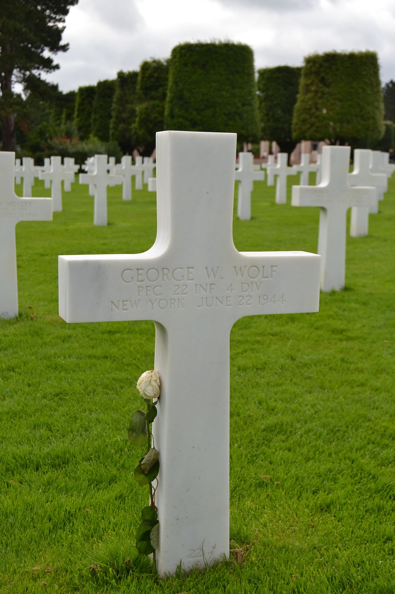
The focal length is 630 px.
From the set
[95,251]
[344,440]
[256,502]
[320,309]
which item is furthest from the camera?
[95,251]

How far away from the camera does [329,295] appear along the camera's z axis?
7340 mm

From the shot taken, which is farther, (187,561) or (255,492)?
(255,492)

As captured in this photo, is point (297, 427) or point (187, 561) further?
point (297, 427)

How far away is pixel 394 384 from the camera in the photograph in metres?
4.64

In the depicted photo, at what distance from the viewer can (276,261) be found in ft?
8.12

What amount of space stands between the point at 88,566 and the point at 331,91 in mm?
27676

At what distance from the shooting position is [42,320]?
602cm

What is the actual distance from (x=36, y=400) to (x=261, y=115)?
31.2 metres

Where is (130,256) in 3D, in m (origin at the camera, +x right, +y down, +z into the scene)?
(-0.24, -0.15, 2.27)

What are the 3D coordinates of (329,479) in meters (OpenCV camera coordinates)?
(0.68, 0.93, 3.25)

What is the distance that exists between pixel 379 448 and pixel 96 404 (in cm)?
177

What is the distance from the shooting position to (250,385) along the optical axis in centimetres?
456

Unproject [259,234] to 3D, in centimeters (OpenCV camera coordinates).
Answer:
(112, -112, 1138)

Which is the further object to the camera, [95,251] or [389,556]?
[95,251]

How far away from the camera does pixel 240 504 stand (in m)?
2.99

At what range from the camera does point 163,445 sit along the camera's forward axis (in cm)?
234

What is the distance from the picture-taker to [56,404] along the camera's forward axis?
406 cm

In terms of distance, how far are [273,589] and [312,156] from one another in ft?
142

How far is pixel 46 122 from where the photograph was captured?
33625mm

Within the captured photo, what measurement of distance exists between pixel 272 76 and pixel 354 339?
29.4 metres

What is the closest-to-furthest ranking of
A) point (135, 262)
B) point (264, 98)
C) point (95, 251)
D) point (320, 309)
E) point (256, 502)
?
point (135, 262) → point (256, 502) → point (320, 309) → point (95, 251) → point (264, 98)

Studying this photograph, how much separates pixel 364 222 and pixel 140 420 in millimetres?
10008
